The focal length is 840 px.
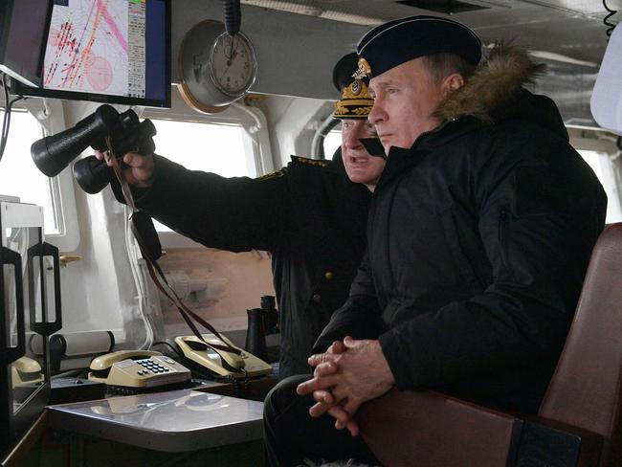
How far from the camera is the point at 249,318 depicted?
305cm

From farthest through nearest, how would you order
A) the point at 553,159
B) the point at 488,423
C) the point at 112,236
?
the point at 112,236 → the point at 553,159 → the point at 488,423

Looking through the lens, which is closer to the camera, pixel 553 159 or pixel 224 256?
pixel 553 159

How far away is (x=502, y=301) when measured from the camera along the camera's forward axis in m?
1.38

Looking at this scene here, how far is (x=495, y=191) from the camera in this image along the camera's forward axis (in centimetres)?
145

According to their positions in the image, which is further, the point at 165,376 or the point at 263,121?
the point at 263,121

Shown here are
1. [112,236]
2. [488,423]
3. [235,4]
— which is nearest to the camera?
[488,423]

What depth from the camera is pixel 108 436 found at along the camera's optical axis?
1.97 m

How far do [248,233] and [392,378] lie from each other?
3.60ft

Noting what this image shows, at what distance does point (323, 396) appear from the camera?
5.01 feet

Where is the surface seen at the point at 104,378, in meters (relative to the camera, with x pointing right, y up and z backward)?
(-0.63, -0.44, -2.55)

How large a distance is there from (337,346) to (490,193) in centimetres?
41

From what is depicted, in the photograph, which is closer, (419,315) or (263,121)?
(419,315)

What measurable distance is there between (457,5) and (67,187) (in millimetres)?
1596

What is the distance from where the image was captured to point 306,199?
2502 millimetres

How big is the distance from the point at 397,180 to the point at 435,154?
0.33ft

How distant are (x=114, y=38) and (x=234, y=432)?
1227mm

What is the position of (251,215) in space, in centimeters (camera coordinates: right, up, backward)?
(-18, 5, -246)

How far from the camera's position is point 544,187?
4.62 ft

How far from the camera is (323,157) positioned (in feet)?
12.1

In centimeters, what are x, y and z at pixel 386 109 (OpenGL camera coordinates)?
(16, 26, -177)

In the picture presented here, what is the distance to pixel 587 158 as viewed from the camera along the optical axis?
5.36 m

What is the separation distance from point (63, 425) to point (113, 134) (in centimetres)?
74
